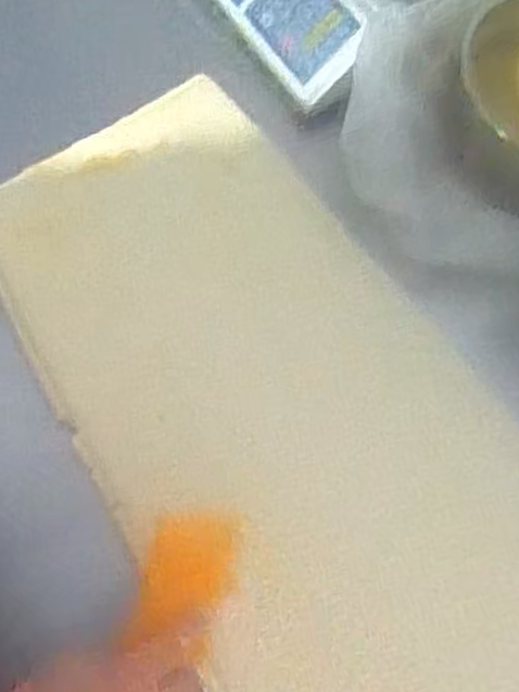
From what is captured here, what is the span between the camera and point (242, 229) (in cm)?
71.5

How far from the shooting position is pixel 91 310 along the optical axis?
711 mm

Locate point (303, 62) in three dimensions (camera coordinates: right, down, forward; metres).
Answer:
(0.043, -0.277, 0.751)

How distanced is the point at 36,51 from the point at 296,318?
0.424 m

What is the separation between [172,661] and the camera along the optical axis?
1.671 ft

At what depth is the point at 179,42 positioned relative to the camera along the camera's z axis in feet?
2.673

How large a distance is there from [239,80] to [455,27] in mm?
219

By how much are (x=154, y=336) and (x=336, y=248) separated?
0.601 feet

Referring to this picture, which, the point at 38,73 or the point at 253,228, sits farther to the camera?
the point at 38,73

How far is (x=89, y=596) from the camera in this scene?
2.246 feet

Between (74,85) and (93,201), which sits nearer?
(93,201)

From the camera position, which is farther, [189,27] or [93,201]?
[189,27]

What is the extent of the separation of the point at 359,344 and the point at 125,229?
238 millimetres

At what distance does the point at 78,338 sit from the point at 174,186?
164 millimetres

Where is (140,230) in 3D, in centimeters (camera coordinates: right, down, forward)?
(-11.0, -10.7, 71.4)

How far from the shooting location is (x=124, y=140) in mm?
737

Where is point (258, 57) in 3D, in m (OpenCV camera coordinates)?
(0.000, -0.293, 0.778)

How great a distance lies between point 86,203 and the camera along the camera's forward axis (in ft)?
2.327

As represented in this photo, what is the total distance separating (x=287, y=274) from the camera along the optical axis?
720 millimetres

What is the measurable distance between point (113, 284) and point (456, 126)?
36.2 centimetres

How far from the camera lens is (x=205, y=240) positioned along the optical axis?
28.15 inches
